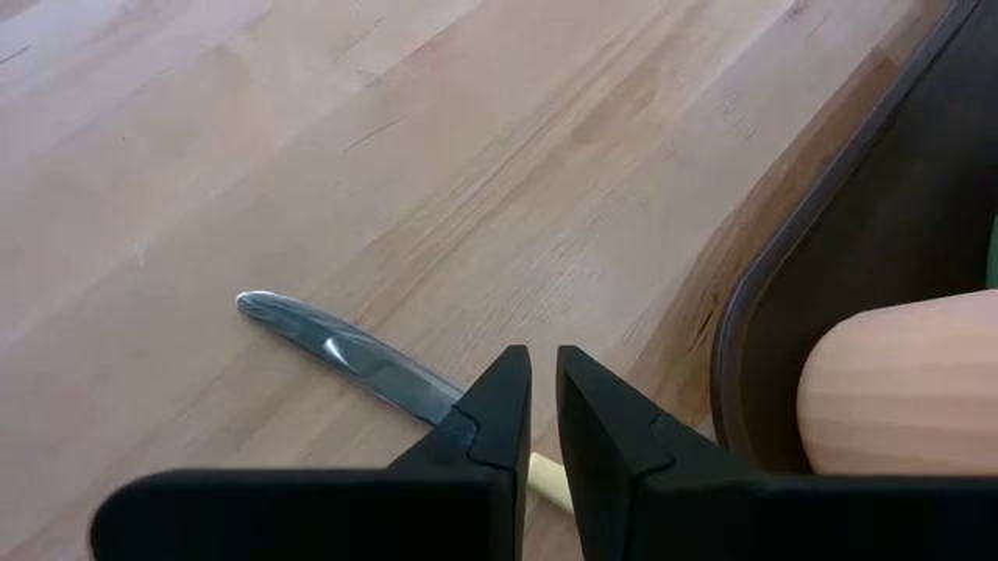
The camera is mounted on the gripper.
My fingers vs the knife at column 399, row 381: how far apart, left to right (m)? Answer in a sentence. For the fingers to line up with the knife at column 399, row 381, the hand should shift 0.044m to the left.
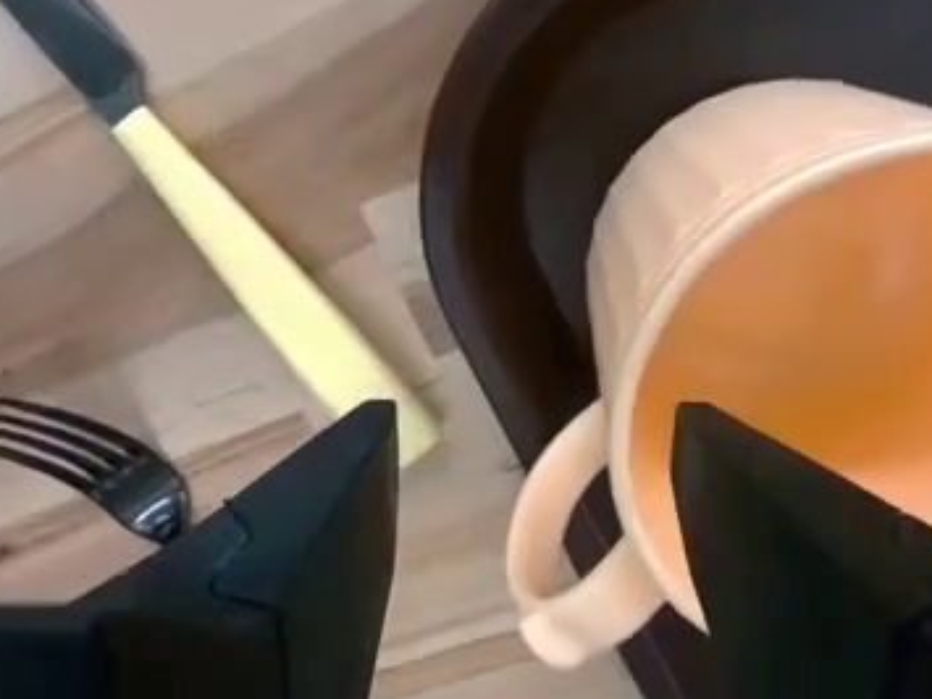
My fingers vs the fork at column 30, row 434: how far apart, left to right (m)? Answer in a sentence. For the fingers to line up with the fork at column 30, row 434, the hand should shift 0.134m to the left.
